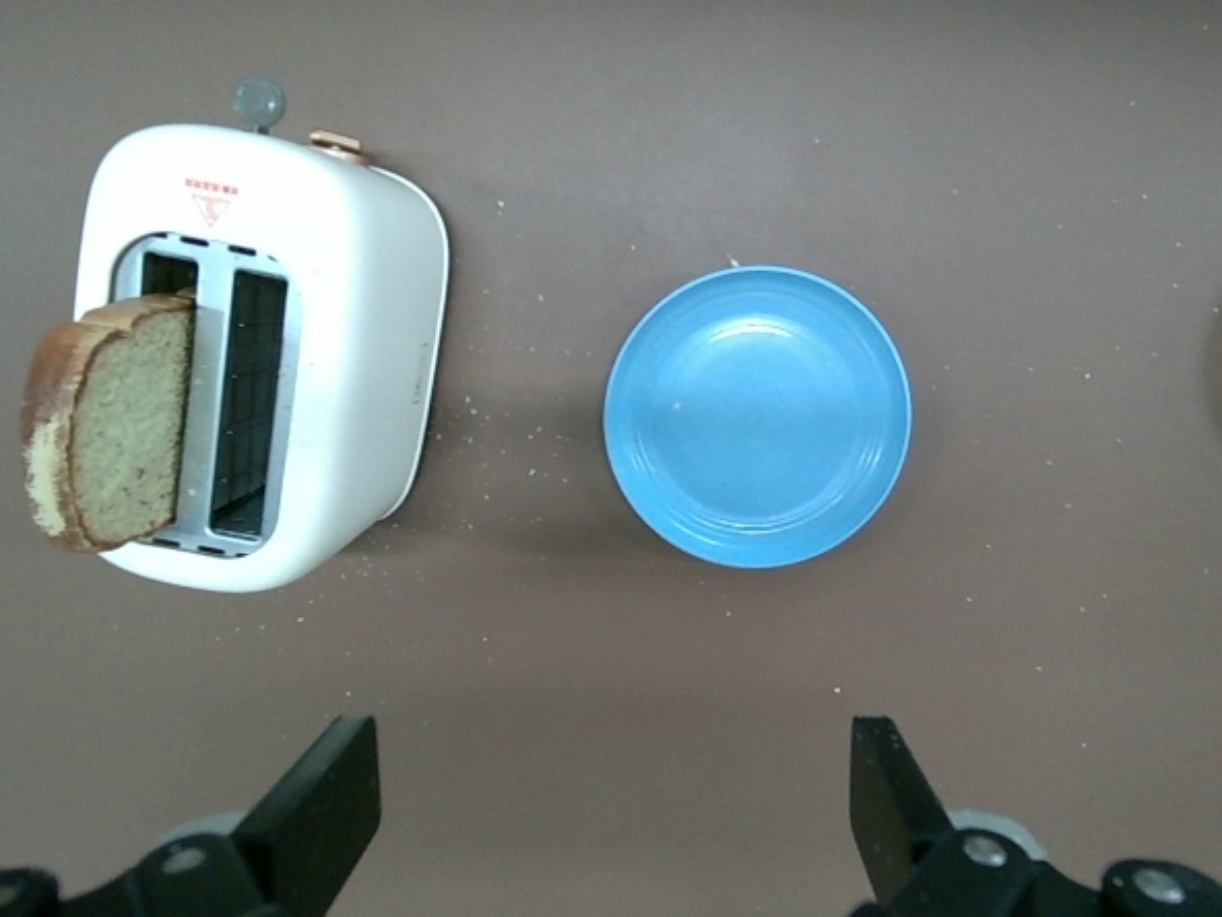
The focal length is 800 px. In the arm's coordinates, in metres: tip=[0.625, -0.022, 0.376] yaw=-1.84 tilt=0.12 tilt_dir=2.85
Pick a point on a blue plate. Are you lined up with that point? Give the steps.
Blue plate: at (758, 401)
Spot straight below the gripper: (653, 407)
Gap right in the picture ≈ 0.070 m
Gap up in the picture ≈ 0.003 m
Picture right, in the arm's axes = (cos(yaw), sin(yaw)) = (cos(-1.84), sin(-1.84)) = (-0.266, -0.964)
Picture up, in the arm's axes = (-sin(yaw), cos(yaw)) = (0.964, -0.266)
Move = gap right × picture right + gap up × picture up = 0.070 × (-0.266, -0.964) + 0.003 × (0.964, -0.266) = (-0.016, -0.068) m
Target = tip + move = (0.625, -0.022) + (-0.016, -0.068) = (0.609, -0.090) m
Distance to move = √((-0.016)² + (-0.068)²) = 0.070 m
Lined up (within 0.02 m)? 0.070 ≥ 0.02, so no
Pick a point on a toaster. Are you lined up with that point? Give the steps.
Toaster: at (310, 255)
Spot straight below the gripper: (653, 407)
Gap right in the picture ≈ -0.150 m
Gap up in the picture ≈ 0.101 m
Picture right, in the arm's axes = (cos(yaw), sin(yaw)) = (cos(-1.84), sin(-1.84)) = (-0.266, -0.964)
Picture up, in the arm's axes = (-sin(yaw), cos(yaw)) = (0.964, -0.266)
Move = gap right × picture right + gap up × picture up = -0.150 × (-0.266, -0.964) + 0.101 × (0.964, -0.266) = (0.137, 0.118) m
Target = tip + move = (0.625, -0.022) + (0.137, 0.118) = (0.762, 0.096) m
Distance to move = √(0.137² + 0.118²) = 0.181 m
Lined up (within 0.02 m)? 0.181 ≥ 0.02, so no
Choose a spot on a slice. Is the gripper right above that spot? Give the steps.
Slice: at (108, 378)
Spot straight below the gripper: (653, 407)
Gap right in the picture ≈ -0.215 m
Gap up in the picture ≈ 0.053 m
Picture right, in the arm's axes = (cos(yaw), sin(yaw)) = (cos(-1.84), sin(-1.84)) = (-0.266, -0.964)
Picture up, in the arm's axes = (-sin(yaw), cos(yaw)) = (0.964, -0.266)
Move = gap right × picture right + gap up × picture up = -0.215 × (-0.266, -0.964) + 0.053 × (0.964, -0.266) = (0.108, 0.193) m
Target = tip + move = (0.625, -0.022) + (0.108, 0.193) = (0.733, 0.171) m
Distance to move = √(0.108² + 0.193²) = 0.221 m
Lined up (within 0.02 m)? 0.221 ≥ 0.02, so no
